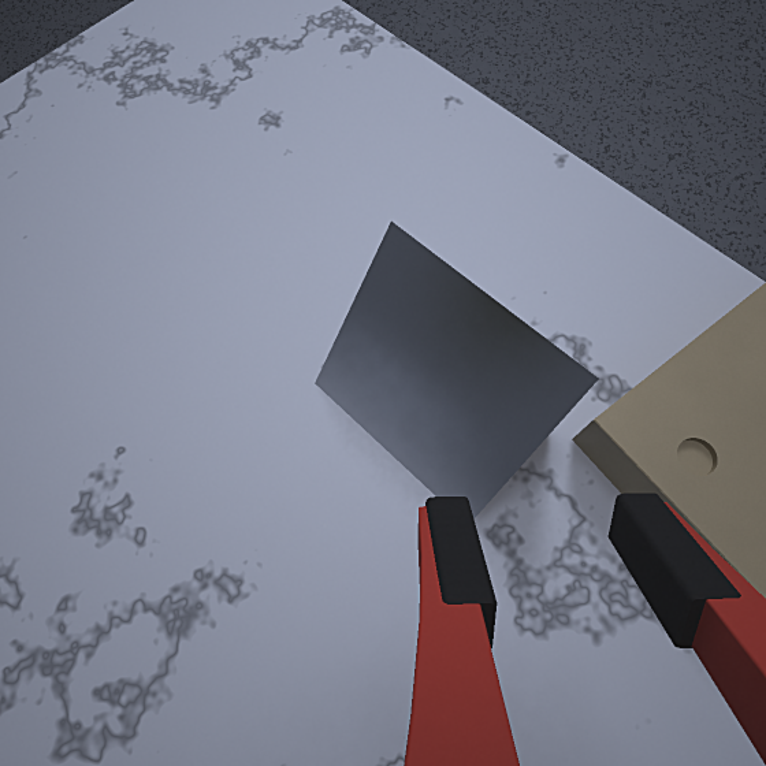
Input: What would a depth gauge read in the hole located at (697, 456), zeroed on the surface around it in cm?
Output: 0.4
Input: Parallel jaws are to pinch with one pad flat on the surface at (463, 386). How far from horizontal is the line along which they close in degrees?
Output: 40
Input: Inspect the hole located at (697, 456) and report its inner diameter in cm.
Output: 1.8
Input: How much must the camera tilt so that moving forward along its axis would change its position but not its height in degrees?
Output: 69
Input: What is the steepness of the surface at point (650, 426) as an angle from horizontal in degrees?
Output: 0
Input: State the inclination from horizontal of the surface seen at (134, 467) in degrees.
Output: 0
